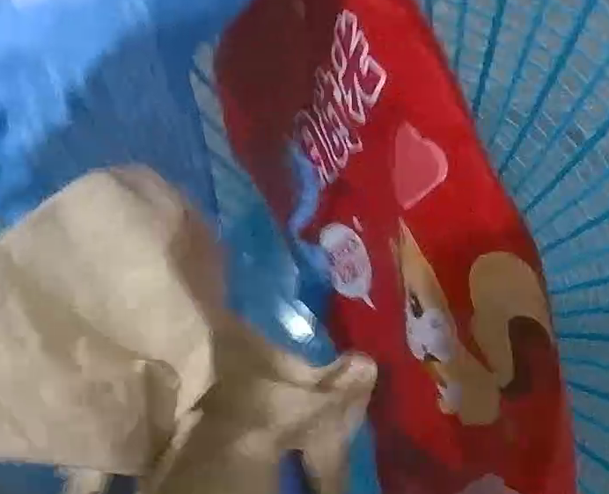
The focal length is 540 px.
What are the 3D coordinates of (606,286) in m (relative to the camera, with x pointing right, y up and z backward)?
(0.102, -0.008, -0.161)

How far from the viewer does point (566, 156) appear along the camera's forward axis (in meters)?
0.157

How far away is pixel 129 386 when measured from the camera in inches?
3.77

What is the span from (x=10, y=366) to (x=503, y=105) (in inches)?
6.22

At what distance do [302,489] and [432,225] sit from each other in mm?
62

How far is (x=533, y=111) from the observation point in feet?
0.513

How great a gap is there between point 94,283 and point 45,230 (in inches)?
0.55

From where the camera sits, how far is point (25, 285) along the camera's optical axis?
0.299 feet

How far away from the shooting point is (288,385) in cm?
11.6

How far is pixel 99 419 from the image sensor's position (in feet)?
0.298

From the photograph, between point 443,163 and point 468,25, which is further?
point 468,25

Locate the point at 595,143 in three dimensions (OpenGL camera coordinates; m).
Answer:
(0.086, 0.033, -0.141)

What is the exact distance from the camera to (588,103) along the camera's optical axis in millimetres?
133

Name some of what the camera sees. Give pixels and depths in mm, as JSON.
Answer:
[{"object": "brown paper", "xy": [104, 332], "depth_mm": 97}]

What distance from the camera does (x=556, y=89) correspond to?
0.141 meters

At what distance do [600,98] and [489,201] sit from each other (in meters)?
0.065
